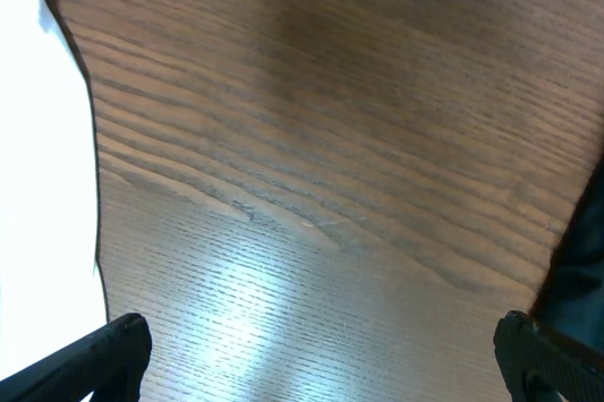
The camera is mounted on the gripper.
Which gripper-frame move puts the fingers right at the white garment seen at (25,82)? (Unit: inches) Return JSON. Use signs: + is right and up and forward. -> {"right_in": -6.6, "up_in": 1.7, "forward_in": 5.6}
